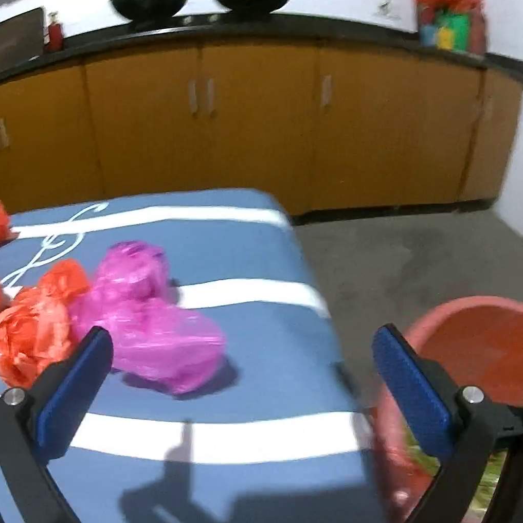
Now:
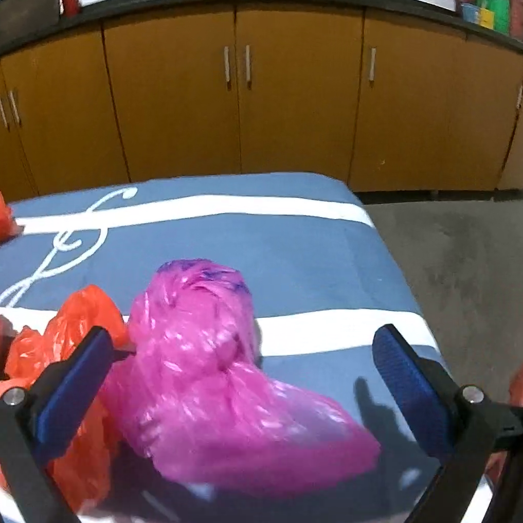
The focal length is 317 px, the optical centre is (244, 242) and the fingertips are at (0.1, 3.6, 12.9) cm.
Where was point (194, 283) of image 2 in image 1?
[131, 253]
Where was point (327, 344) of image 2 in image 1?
[226, 300]
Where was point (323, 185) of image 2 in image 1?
[249, 197]
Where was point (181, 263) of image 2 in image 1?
[124, 243]
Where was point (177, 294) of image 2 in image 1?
[119, 259]
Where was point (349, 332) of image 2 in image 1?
[243, 293]
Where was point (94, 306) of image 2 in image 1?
[71, 268]
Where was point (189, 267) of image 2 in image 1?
[128, 245]
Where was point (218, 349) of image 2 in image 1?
[138, 285]
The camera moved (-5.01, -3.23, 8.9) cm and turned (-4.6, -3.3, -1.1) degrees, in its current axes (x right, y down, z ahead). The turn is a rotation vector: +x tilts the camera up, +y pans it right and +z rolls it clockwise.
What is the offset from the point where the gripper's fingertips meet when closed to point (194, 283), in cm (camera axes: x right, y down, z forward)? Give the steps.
Match in image 1: (131, 253)
Lens distortion: small
With the camera's turn undone = (131, 253) rotated by (4.6, 3.3, 1.1) degrees = (151, 226)
Shift in y = 226 - 283 = -57 px
Pixels from centre = 226 - 242 = -16 px
Depth = (focal length * move down - pixels from centre * move ahead) / shift = (317 * (-3.23) - (-16) * 8.9) / (-57) = (-1023.91 - (-142.4)) / (-57) = -881.51 / (-57) = 15.5 cm
Right of the camera = (x - centre x) * depth / focal length = (194 - 244) * 15.5 / 317 = -2.4 cm
Down from the camera = (y - centre y) * depth / focal length = (283 - 242) * 15.5 / 317 = 2.0 cm
Offset = (right, down, depth) - fingertips = (-2.4, 2.0, 15.5) - (0.1, 3.6, 12.9) = (-2.5, -1.6, 2.6) cm
Between the fingers? no
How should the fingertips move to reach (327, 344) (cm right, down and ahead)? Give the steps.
Match in image 1: (226, 300)
Lens distortion: too large to triangulate
Estimated depth ≈ 17.8 cm
Right of the camera ≈ 5.0 cm
Down from the camera ≈ 6.1 cm
Offset = (right, down, depth) - fingertips = (5.0, 6.1, 17.8) - (0.1, 3.6, 12.9) = (4.9, 2.5, 4.9) cm
Between the fingers? no
